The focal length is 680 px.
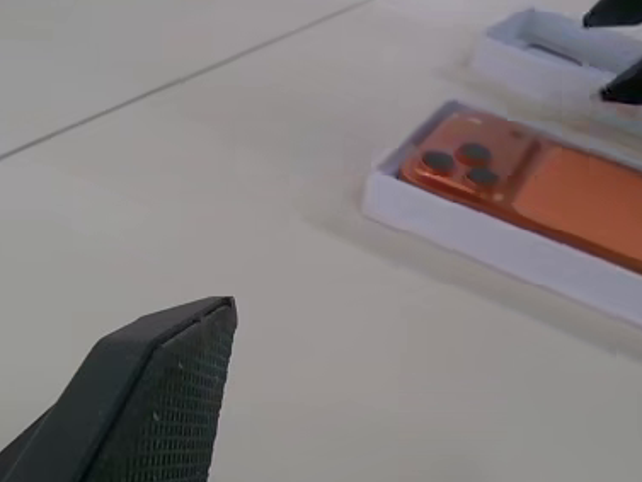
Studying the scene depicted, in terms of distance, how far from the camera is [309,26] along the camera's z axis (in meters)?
0.433

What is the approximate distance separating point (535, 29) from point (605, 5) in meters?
0.102

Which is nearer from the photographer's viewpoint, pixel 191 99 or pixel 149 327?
pixel 149 327

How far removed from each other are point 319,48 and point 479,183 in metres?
0.188

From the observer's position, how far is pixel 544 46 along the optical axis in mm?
460

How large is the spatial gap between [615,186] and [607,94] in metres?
0.100

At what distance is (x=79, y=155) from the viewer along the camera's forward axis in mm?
282

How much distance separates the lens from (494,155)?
276 mm

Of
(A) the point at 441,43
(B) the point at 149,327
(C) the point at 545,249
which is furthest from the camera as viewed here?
(A) the point at 441,43

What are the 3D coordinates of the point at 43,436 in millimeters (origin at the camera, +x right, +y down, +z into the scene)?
(-26, 19, 66)

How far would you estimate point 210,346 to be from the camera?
9.3 cm

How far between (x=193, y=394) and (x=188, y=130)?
0.770 feet

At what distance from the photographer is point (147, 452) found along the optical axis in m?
0.072

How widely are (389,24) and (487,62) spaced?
8.9cm

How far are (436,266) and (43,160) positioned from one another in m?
0.158

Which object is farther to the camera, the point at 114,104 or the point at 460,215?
the point at 114,104

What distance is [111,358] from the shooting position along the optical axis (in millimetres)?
76

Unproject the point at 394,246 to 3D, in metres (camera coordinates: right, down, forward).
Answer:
(0.028, 0.002, 0.253)

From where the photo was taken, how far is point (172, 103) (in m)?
0.325

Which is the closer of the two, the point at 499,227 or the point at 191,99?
the point at 499,227

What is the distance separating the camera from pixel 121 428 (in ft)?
0.219

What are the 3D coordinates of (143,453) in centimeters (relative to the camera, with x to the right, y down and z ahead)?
(-1.8, 2.2, 7.1)

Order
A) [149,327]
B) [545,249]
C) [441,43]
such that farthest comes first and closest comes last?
[441,43] > [545,249] > [149,327]
